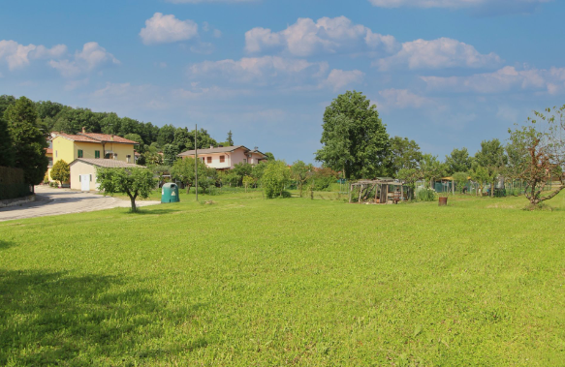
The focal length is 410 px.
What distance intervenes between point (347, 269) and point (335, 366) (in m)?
4.10

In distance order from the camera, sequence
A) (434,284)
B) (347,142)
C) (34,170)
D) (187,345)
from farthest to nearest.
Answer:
(347,142) → (34,170) → (434,284) → (187,345)

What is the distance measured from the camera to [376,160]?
5675 centimetres

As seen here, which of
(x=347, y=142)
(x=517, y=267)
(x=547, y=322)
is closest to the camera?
(x=547, y=322)

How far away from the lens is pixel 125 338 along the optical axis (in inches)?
181

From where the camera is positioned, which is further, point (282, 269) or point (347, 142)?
point (347, 142)

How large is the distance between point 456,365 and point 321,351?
139 cm

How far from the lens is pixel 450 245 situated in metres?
11.3

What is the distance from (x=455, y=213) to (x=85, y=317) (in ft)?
64.3

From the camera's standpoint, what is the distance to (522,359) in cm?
453

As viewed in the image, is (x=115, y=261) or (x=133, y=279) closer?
(x=133, y=279)

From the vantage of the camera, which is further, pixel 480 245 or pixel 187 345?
pixel 480 245

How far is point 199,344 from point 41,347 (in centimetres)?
170

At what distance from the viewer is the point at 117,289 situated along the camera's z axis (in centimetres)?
660

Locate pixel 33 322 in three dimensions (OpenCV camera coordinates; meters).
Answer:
(-3.12, 1.75, 4.98)

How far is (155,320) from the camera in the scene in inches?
206

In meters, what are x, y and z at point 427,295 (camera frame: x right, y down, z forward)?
(2.26, 1.76, 6.57)

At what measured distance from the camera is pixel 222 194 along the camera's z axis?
1755 inches

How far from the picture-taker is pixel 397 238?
40.6ft

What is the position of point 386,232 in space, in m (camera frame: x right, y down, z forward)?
(3.36, 1.62, 13.67)

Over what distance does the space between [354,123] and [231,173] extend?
18.0 metres

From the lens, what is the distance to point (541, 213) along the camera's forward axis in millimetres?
20729

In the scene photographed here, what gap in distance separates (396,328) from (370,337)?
0.48m
